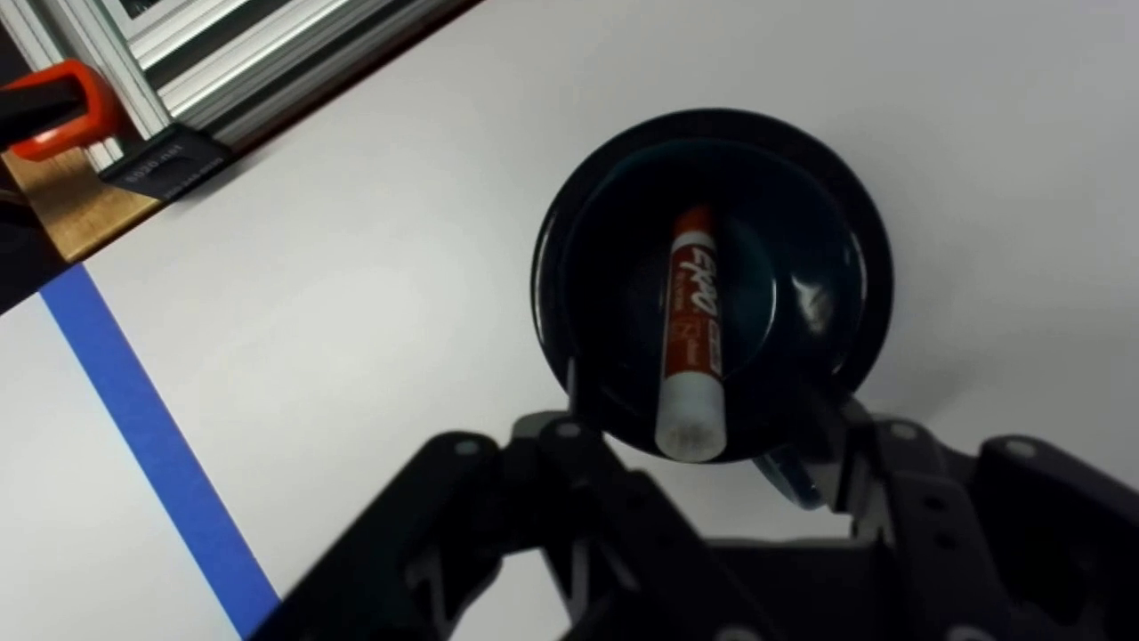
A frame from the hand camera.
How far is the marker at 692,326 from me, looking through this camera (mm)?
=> The camera is 195 millimeters from the marker at 692,326.
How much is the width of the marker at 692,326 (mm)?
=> The marker at 692,326: about 17 millimeters.
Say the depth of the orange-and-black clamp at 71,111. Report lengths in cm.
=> The depth is 24.9 centimeters.
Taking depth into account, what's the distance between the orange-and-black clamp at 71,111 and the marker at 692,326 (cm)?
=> It comes to 24.6 centimeters.
